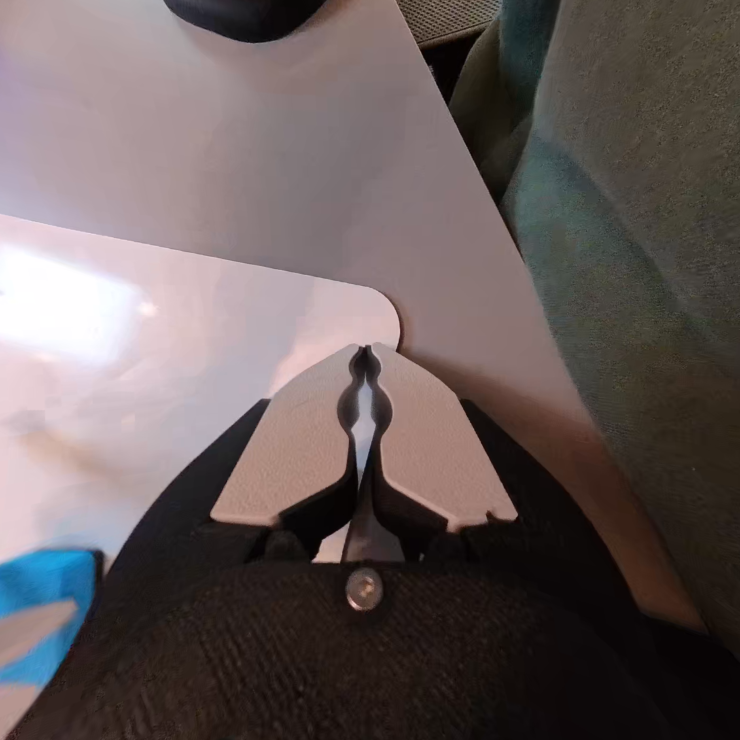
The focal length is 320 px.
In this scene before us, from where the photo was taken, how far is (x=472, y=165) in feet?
0.495

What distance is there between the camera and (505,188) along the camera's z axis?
15.1cm

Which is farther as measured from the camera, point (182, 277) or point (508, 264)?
point (182, 277)

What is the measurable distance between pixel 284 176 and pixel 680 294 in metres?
0.176

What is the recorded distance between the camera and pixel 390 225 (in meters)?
0.155

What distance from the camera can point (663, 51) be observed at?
0.082 m

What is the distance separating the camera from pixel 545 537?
61mm

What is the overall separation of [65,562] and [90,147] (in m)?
0.237

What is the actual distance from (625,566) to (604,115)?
15.7cm

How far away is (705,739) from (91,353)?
0.250m

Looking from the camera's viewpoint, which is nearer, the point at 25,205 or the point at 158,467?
the point at 158,467

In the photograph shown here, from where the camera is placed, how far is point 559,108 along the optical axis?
0.114m

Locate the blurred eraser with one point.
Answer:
(36, 583)

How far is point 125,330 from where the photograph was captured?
177 mm

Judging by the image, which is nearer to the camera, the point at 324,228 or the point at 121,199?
the point at 324,228

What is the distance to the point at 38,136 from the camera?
207 mm

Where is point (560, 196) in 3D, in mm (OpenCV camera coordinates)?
(73, -67, 123)

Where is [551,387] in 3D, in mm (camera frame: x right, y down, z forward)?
(76, 7, 134)
